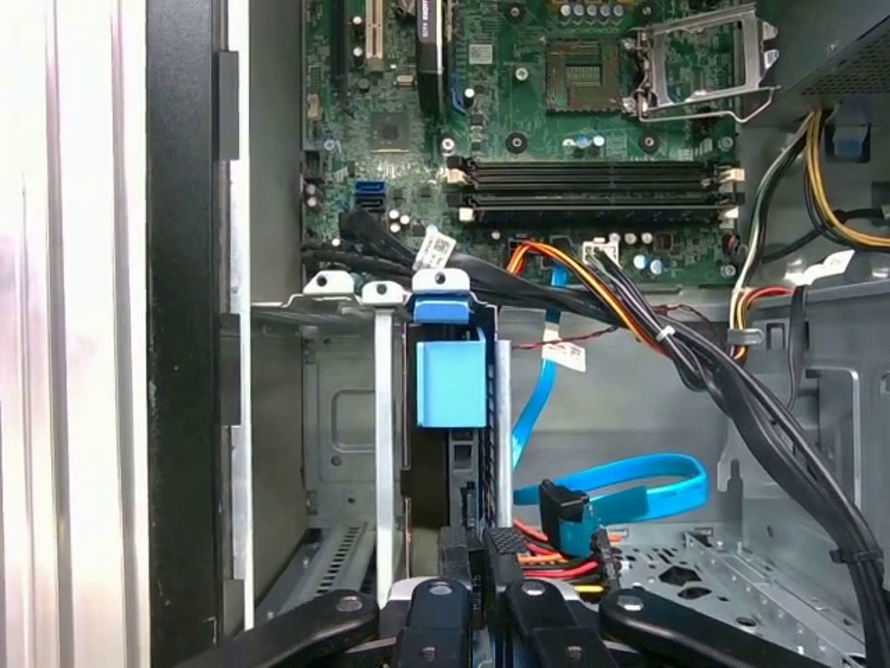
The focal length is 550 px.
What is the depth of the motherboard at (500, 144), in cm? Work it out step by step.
True size ≈ 24.1 cm
Edges: (305, 144), (734, 144)
Size in pixels = 734 − 305 = 429 px
Depth = focal length × true size / size in pixels = 550 × 24.1 / 429 = 30.9 cm
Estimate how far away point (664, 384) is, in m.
0.328
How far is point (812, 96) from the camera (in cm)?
28.2
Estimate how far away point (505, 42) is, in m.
0.311
